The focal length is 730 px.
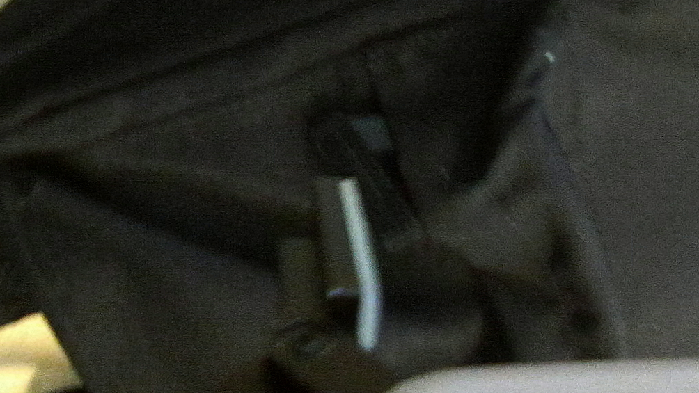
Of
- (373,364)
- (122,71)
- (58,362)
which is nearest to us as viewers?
(373,364)

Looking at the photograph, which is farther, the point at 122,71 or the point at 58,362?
the point at 58,362

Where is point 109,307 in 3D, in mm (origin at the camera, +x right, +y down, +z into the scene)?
(-85, 39, 252)

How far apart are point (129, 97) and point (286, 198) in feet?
0.213

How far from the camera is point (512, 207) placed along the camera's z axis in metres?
0.274

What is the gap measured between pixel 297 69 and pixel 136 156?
63 mm

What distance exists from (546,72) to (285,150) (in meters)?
0.096

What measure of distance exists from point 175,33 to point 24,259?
0.308 feet

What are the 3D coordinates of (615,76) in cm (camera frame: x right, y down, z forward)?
(9.5, -4.4, 28.0)

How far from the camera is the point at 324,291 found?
0.387 ft

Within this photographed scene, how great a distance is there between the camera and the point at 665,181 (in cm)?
29.7

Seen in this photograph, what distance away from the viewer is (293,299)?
12.2 centimetres

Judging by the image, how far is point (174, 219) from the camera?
0.827 feet

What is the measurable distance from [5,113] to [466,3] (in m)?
0.162

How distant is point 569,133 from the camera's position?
27.9cm

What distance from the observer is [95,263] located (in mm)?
248

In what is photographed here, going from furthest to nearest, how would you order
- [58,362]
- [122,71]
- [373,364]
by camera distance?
1. [58,362]
2. [122,71]
3. [373,364]

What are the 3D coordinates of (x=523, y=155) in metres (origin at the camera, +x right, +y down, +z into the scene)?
(0.060, -0.015, 0.267)

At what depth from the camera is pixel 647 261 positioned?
0.987ft

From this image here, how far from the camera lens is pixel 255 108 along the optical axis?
0.250 m

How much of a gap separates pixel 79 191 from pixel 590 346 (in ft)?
0.644

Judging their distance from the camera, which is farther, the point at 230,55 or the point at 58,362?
the point at 58,362
